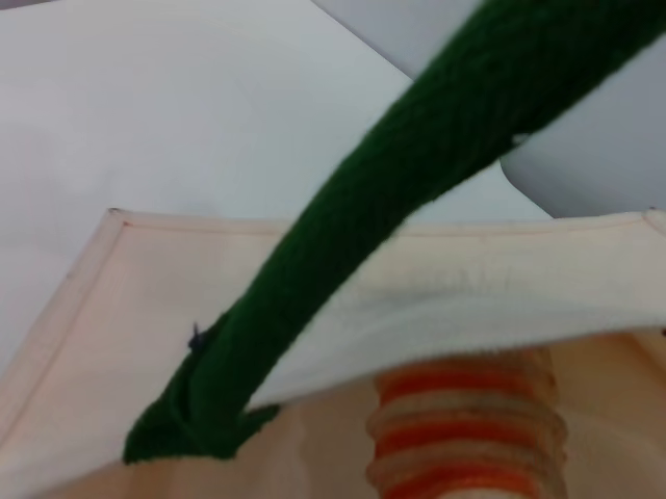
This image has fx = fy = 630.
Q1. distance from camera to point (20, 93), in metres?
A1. approximately 0.458m

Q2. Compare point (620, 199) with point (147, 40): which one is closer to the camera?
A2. point (620, 199)

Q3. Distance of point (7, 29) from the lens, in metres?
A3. approximately 0.519m

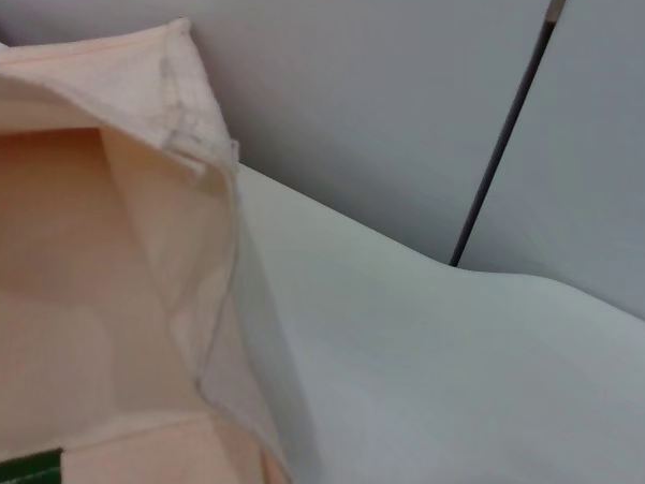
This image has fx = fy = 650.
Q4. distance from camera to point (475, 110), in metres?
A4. approximately 0.287m

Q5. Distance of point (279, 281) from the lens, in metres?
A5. approximately 0.301m

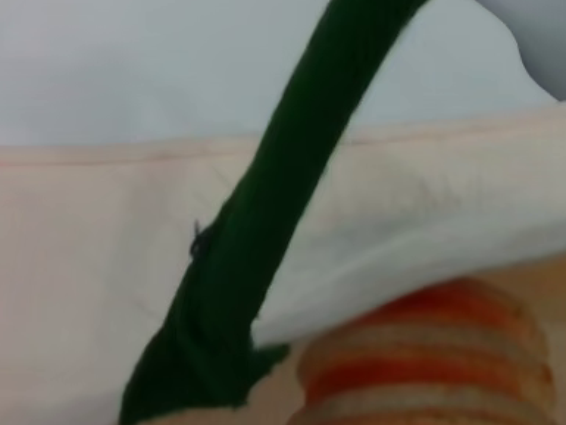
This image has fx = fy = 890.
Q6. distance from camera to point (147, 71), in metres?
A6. approximately 0.458m

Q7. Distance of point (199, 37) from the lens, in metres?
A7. approximately 0.488m

